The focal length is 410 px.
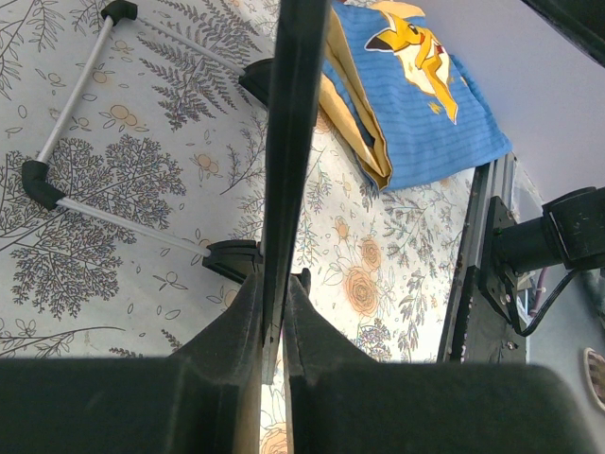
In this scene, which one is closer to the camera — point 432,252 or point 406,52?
point 432,252

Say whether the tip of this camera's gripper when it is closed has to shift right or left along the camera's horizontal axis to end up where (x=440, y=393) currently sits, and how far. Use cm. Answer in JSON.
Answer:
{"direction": "right", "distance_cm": 2.1}

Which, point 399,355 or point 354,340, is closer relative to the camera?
point 354,340

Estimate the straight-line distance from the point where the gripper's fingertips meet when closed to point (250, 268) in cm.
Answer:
10.5

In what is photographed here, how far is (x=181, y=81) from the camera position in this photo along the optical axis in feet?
0.924

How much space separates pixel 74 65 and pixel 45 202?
0.091m

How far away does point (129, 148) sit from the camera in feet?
0.772

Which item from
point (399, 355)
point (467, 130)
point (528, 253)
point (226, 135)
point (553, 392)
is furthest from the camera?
point (467, 130)

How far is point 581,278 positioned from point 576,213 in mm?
440

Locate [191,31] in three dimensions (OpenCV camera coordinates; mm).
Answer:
(-85, -149, 307)

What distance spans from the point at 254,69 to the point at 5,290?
0.779ft

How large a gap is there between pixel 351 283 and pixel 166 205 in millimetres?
162

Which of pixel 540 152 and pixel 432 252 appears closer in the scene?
pixel 432 252

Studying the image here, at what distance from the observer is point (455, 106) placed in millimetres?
635

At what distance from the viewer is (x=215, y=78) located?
306mm

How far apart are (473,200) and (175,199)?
1.503 ft

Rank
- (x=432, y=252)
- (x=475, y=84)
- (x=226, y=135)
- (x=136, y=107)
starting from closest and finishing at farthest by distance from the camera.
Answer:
(x=136, y=107)
(x=226, y=135)
(x=432, y=252)
(x=475, y=84)

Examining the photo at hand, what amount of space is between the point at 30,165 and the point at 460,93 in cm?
65.2

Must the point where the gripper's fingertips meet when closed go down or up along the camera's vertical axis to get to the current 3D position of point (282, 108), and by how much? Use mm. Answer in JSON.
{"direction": "up", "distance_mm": 34}

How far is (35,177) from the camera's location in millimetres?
190

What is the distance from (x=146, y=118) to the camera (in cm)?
25.0

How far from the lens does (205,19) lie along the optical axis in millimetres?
322

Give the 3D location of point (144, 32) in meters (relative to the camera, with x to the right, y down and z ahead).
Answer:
(-0.109, -0.134, 0.274)

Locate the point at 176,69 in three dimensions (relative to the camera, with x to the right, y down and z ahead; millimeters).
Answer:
(-89, -111, 282)

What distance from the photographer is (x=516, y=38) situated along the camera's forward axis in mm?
673

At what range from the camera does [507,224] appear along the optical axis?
58.5cm

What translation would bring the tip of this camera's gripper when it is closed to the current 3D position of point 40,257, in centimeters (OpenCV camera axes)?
(-11.3, -0.6, 3.4)
